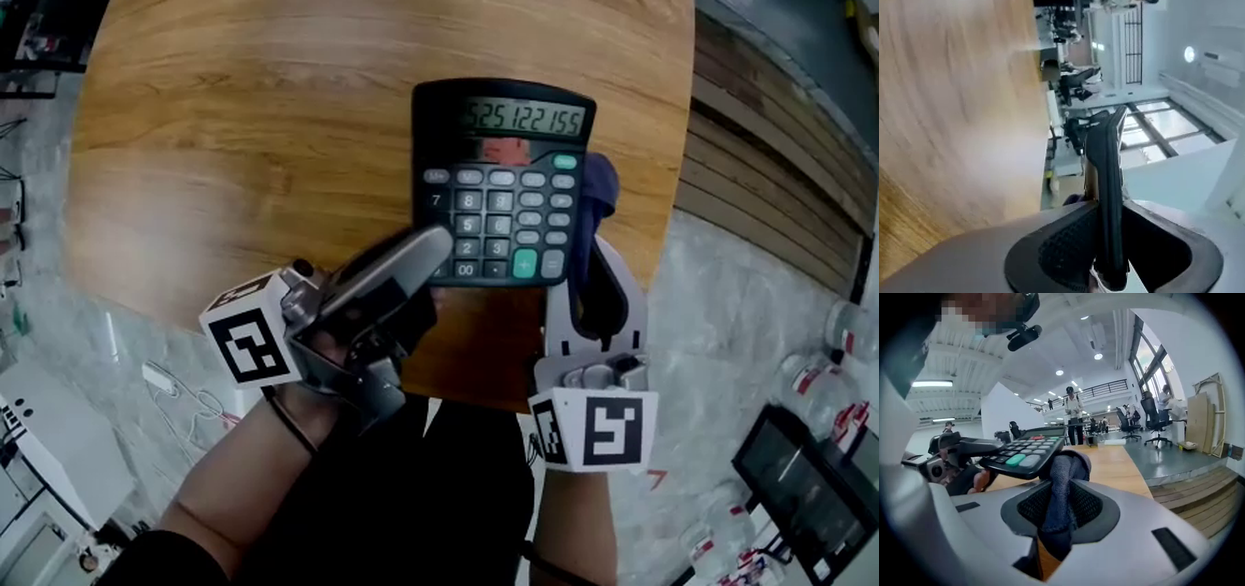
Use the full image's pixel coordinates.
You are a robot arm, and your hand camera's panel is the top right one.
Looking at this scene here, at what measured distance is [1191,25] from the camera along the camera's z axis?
3650 mm

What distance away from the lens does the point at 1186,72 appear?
460.2 centimetres

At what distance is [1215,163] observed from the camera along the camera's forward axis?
235.7cm

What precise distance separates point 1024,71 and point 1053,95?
0.314 meters

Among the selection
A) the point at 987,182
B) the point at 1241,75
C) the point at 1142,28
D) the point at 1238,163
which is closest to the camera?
the point at 987,182

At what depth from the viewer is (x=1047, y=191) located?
2358mm

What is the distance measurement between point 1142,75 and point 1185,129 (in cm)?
322.8

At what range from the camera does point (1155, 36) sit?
474.0 centimetres

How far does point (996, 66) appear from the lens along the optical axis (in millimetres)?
278

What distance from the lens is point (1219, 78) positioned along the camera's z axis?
10.428ft

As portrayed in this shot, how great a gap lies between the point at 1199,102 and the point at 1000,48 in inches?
232.12

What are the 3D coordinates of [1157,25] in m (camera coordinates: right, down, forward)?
(3.442, -4.669, 4.436)

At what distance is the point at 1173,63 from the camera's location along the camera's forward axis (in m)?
5.063

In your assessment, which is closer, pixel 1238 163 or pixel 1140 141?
pixel 1238 163

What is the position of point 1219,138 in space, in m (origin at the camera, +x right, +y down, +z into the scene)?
(4.283, -0.092, 3.163)

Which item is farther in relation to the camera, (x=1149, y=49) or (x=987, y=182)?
(x=1149, y=49)

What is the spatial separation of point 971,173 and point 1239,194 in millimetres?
2909
